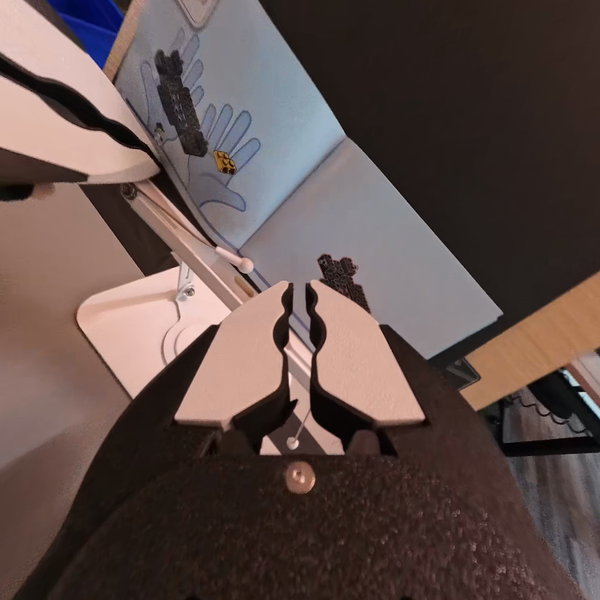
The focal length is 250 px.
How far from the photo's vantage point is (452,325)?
15.2cm

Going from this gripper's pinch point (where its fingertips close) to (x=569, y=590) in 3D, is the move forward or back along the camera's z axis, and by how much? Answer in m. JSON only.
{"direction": "back", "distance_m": 0.104}

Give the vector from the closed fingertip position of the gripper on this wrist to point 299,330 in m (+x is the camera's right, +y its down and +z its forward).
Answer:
(0.000, 0.029, 0.027)

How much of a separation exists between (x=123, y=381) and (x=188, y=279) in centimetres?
12.4

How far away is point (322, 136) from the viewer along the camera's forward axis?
141 mm

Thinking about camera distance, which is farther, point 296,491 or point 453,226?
point 453,226

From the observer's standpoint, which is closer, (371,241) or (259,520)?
(259,520)

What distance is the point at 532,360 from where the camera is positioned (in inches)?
6.01

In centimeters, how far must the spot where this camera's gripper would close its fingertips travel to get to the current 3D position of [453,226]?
9.1

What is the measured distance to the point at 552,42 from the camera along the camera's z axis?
0.374 feet

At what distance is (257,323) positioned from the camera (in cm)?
9.6

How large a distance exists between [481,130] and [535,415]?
336.1 cm

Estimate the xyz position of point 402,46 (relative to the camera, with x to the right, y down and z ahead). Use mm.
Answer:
(51, -126, 125)

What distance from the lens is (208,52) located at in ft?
0.472

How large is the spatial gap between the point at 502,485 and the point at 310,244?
0.132 m

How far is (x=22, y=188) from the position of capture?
117 millimetres

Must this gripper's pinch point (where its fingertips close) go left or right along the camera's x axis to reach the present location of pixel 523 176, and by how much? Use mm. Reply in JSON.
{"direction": "right", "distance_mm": 113}

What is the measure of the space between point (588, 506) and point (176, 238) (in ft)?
12.096

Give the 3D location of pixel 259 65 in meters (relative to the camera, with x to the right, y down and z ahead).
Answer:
(-0.022, -0.130, 0.139)

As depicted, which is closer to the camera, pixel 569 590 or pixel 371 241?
pixel 569 590

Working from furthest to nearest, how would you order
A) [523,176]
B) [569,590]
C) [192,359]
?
[523,176] → [192,359] → [569,590]

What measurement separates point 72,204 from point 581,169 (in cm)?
46.4

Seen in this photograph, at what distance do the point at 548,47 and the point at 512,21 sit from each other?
0.066ft

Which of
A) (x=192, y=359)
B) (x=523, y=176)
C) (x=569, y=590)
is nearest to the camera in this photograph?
(x=569, y=590)

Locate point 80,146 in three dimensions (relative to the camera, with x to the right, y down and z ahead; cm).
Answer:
(-10.5, -7.4, 12.0)

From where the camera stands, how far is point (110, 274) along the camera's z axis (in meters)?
0.297

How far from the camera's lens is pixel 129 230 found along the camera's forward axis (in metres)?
0.337
